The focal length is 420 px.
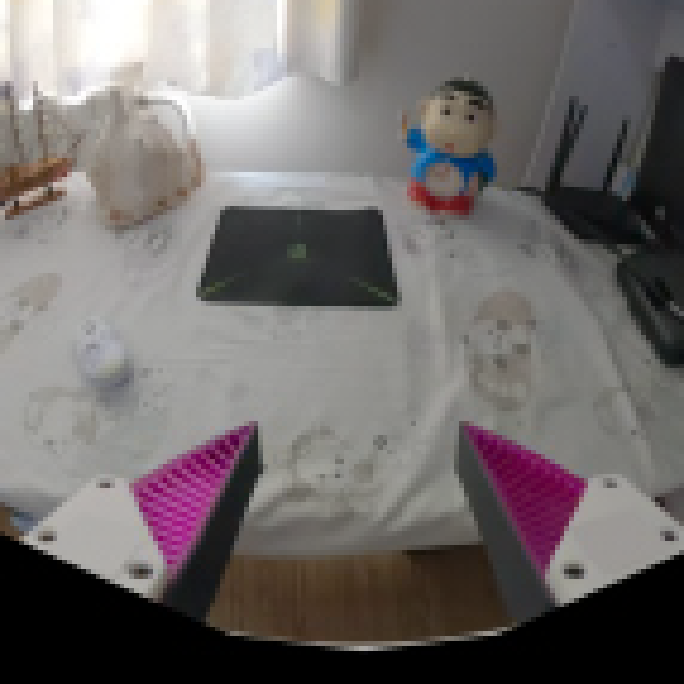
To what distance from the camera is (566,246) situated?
65.0 centimetres

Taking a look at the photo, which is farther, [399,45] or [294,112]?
[294,112]

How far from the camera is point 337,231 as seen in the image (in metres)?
0.597

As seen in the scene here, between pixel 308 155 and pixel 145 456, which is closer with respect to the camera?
pixel 145 456

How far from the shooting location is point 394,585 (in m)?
0.985

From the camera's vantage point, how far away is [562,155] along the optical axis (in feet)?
2.169

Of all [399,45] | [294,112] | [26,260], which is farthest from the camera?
[294,112]

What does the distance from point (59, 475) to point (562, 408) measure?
1.771 ft

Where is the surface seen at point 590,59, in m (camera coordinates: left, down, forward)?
(-0.568, -0.616, 0.658)

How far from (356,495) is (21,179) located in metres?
0.695

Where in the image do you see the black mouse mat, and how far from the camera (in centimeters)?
(303, 251), 56.4 centimeters

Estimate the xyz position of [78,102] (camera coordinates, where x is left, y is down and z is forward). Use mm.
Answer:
(593, -486, 664)

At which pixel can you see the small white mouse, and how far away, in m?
(98, 361), 0.384 m

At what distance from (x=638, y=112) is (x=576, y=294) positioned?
65.8 centimetres

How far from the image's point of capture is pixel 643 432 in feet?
1.357

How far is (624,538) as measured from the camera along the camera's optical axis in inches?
2.84

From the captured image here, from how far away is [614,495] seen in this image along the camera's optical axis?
9.0cm

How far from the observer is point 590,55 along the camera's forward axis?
2.124 ft

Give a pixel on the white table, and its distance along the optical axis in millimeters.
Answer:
[499,361], 474 millimeters

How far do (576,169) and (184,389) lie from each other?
3.344ft
